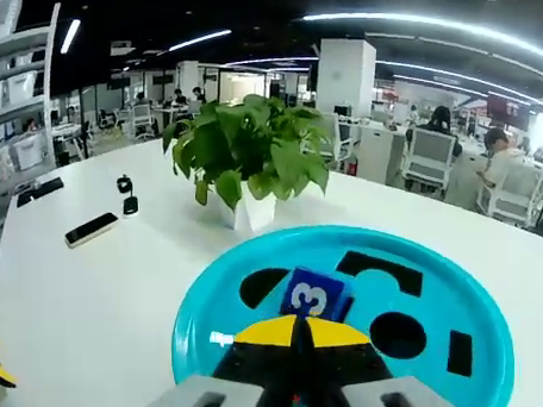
- Tell me if the potted plant seen at (248,152) is nearer to the camera than 20 cm.
- no
- camera to the teal lid seen at (212,318) distance pls
No need to be exact.
- 12 cm
- Is the spot at (145,226) farther from the camera than the spot at (316,6)?
- no
- is the spot at (494,108) behind the spot at (494,260) depth-wise
- yes
- How far does the camera sit from the phone seen at (91,229)? No need to be exact.
- 53 cm
- From the camera's point of view, is the spot at (286,349) or the spot at (424,91) farther away?
- the spot at (424,91)
